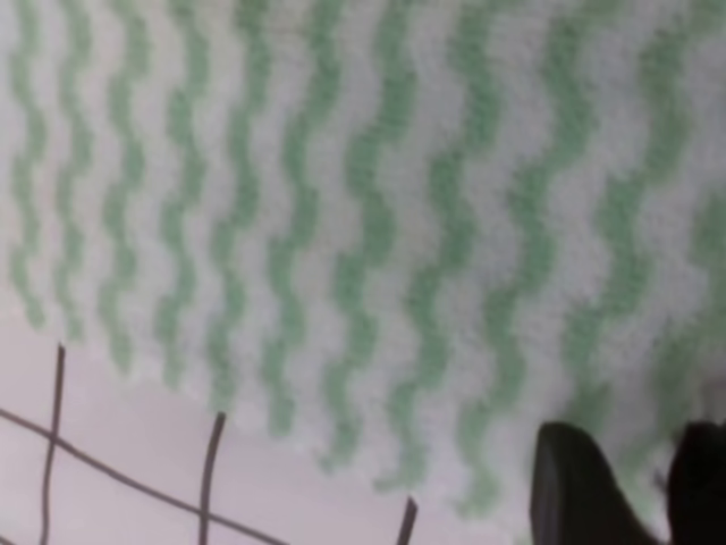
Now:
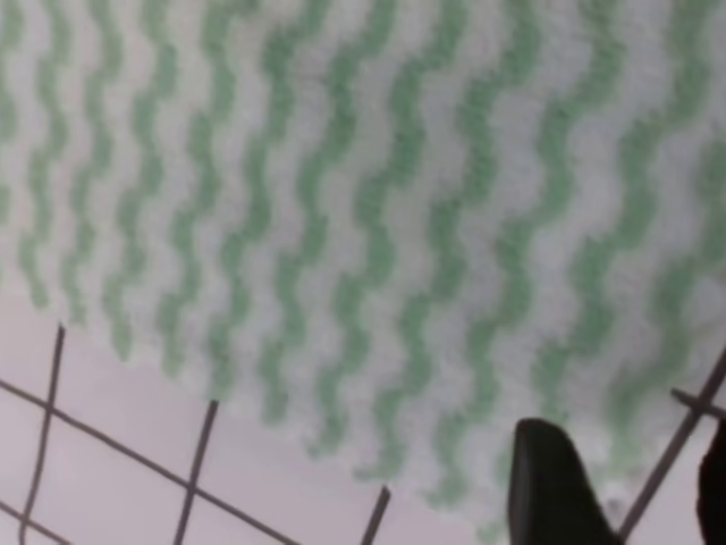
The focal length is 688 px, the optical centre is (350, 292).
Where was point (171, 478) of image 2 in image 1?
[182, 507]
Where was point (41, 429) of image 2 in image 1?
[45, 462]
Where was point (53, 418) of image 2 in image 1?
[57, 449]
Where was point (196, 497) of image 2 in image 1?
[211, 524]
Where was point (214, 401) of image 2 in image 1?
[221, 415]
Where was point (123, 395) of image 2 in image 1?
[124, 415]
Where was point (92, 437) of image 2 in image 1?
[98, 464]
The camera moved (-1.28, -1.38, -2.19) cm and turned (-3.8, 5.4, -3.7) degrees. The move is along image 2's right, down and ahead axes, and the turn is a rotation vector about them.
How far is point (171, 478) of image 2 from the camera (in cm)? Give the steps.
In image 1: (182, 507)
Lens distortion: small
Without the rotation = (182, 507) rotated by (3.8, -5.4, 3.7) degrees = (103, 450)
Disparity in x = 103 − 171 = -68 px
Pixels from centre = 103 − 350 = -247 px
Depth = (focal length × move right − pixels from centre × move ahead) ÷ disparity = (688 × (-1.28) − (-247) × (-2.19)) ÷ (-68) = (-880.64 − 540.93) ÷ (-68) = -1421.57 ÷ (-68) = 20.9 cm
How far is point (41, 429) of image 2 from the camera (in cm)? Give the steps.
In image 1: (45, 462)
Lens distortion: small
Without the rotation = (45, 462) rotated by (3.8, -5.4, 3.7) degrees = (-41, 399)
Disparity in x = -41 − 41 = -82 px
Pixels from centre = -41 − 350 = -391 px
Depth = (focal length × move right − pixels from centre × move ahead) ÷ disparity = (688 × (-1.28) − (-391) × (-2.19)) ÷ (-82) = (-880.64 − 856.29) ÷ (-82) = -1736.93 ÷ (-82) = 21.2 cm
